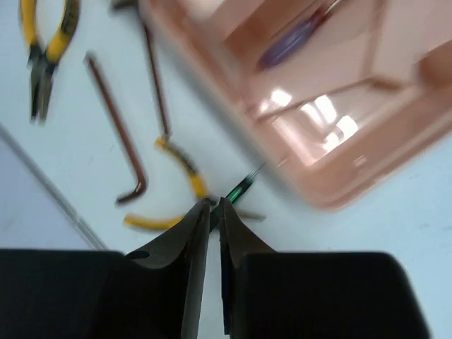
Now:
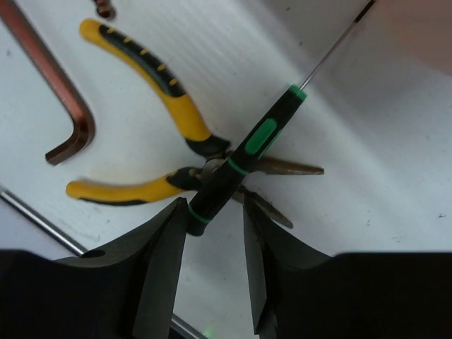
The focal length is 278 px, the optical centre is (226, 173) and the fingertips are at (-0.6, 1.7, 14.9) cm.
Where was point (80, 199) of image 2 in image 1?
[132, 224]
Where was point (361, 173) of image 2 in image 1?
[284, 222]
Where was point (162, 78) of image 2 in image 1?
[188, 166]
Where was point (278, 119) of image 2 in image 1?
[242, 187]
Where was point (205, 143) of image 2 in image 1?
[206, 198]
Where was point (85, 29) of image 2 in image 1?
[156, 145]
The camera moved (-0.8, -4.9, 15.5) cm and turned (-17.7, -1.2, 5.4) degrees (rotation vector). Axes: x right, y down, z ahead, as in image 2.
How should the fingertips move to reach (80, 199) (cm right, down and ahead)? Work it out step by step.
Match in image 1: (132, 224)
Lens distortion: small
With the camera's turn undone = (132, 224) rotated by (17.7, 1.2, -5.4) degrees = (141, 146)
Parallax in x = 141 - 80 = 61 px
Pixels from centre = 141 - 226 = -85 px
Depth = (focal length * move right - pixels from centre * move ahead) / parallax = (278 * (-0.8) - (-85) * 15.5) / 61 = (-222.4 - (-1317.5)) / 61 = 1095.1 / 61 = 18.0 cm
Right of the camera = (x - centre x) * depth / focal length = (80 - 226) * 18.0 / 278 = -9.5 cm
Down from the camera = (y - centre y) * depth / focal length = (199 - 173) * 18.0 / 278 = 1.7 cm
Offset = (right, down, depth) - fingertips = (-9.5, 1.7, 18.0) - (-0.6, 1.7, 14.9) = (-8.9, 0.0, 3.1) cm
Between the fingers? no
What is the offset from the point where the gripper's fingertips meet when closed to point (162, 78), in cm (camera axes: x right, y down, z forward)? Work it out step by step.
Match in image 1: (188, 166)
Lens distortion: small, but there's too little parallax to triangulate reliably
Depth by eye ≈ 14.1 cm
Right of the camera = (x - centre x) * depth / focal length = (162 - 226) * 14.1 / 278 = -3.2 cm
Down from the camera = (y - centre y) * depth / focal length = (78 - 173) * 14.1 / 278 = -4.8 cm
Offset = (right, down, depth) - fingertips = (-3.2, -4.8, 14.1) - (-0.6, 1.7, 14.9) = (-2.6, -6.5, -0.8) cm
Between the fingers? no
